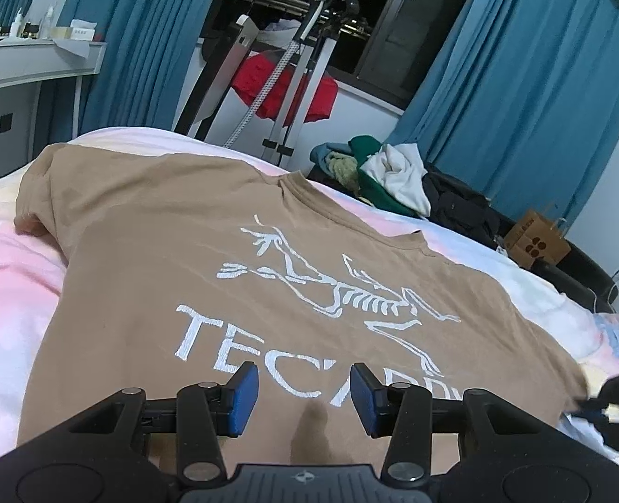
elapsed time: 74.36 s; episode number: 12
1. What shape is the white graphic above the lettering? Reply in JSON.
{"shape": "skeleton"}
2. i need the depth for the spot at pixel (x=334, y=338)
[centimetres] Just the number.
27.5
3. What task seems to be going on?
A gripper seems to be about to fold or handle a shirt laid out on a bed.
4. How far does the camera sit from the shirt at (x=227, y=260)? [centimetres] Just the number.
31.0
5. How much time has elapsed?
74.36 s
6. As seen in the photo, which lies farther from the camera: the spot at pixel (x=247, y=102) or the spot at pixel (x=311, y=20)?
spot at pixel (x=247, y=102)
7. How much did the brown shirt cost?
The photo can't show what the shirt cost.
